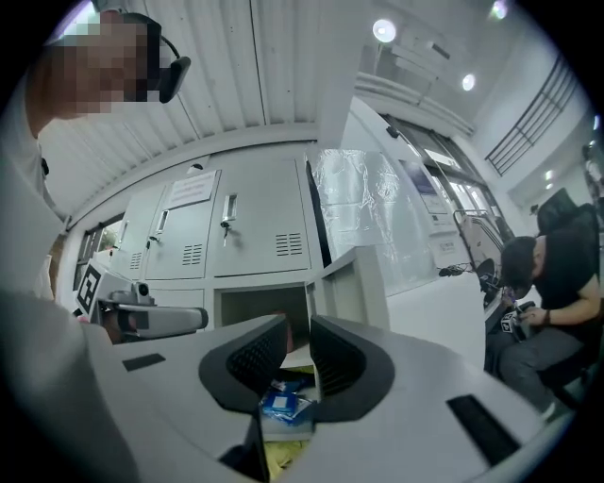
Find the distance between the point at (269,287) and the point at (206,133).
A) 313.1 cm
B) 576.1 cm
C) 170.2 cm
C) 170.2 cm
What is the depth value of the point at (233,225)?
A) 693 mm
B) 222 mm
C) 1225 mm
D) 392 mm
D) 392 mm
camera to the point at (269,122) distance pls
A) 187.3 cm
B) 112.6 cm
B) 112.6 cm
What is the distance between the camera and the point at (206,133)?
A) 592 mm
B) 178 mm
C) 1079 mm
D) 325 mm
C) 1079 mm
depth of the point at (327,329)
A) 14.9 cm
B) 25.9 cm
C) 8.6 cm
C) 8.6 cm
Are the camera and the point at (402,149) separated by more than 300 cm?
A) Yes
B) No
B) No
